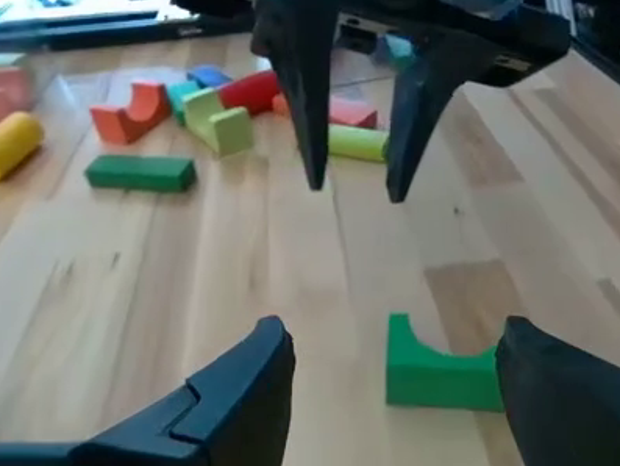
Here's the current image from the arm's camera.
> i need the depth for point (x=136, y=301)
Roughly 28.7 cm.
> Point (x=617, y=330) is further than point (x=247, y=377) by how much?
Roughly 16.0 cm.
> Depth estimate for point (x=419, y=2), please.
Roughly 21.6 cm.
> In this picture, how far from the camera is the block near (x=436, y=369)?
Roughly 19.9 cm.
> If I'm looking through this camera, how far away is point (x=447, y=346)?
Roughly 24.1 cm.
